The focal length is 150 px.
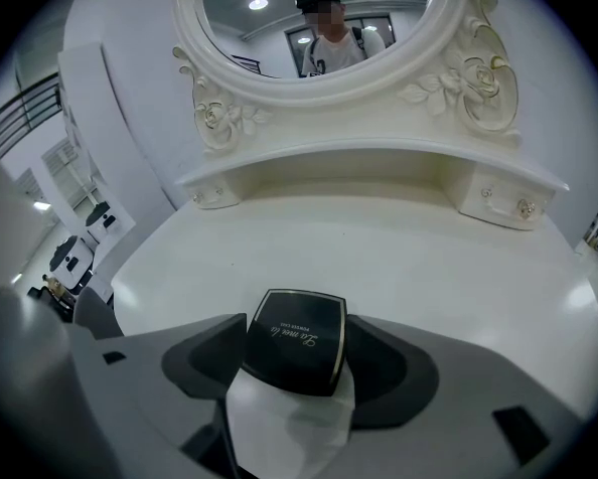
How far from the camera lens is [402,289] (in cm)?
11.1

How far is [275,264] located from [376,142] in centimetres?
17.5

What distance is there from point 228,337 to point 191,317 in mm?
94

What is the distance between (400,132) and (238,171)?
30.3 cm

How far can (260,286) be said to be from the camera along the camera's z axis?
147mm

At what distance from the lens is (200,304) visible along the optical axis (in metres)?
0.144

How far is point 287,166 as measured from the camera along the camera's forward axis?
298mm

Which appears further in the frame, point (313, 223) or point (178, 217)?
point (178, 217)

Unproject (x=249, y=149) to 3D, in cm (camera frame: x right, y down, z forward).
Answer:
(-11.2, -20.5, 30.6)

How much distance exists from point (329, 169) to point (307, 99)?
132mm

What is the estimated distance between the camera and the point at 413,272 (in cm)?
11.9

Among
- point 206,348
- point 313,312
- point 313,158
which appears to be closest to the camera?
point 206,348

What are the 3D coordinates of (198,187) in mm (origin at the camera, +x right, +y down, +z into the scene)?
(-214, -111, 281)

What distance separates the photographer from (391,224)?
0.168m

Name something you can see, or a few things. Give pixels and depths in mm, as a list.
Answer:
- black square makeup compact (294, 341): 101 mm

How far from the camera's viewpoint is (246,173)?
0.303 m

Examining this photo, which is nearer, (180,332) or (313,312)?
(180,332)

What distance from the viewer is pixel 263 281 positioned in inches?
5.95
